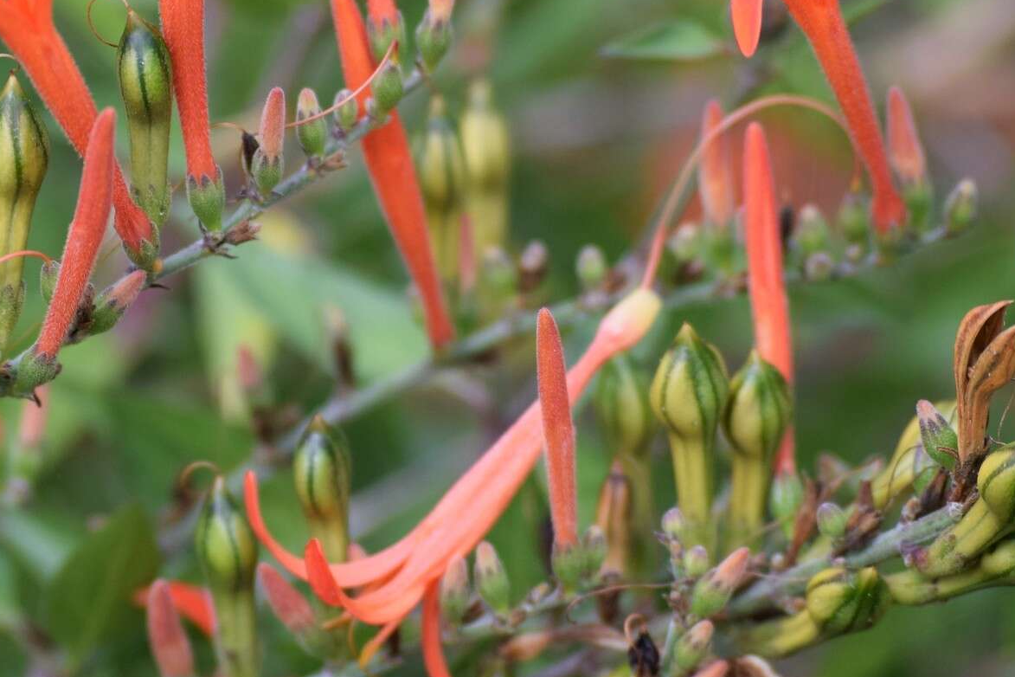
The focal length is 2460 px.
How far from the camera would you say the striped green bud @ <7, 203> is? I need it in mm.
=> 182mm.
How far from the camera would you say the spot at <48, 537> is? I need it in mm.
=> 237mm.
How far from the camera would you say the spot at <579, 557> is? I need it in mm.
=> 189mm.
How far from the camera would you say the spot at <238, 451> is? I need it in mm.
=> 235mm.
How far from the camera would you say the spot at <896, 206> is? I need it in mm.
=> 215mm.
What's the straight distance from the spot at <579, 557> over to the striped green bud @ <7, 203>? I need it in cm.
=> 5.1cm.
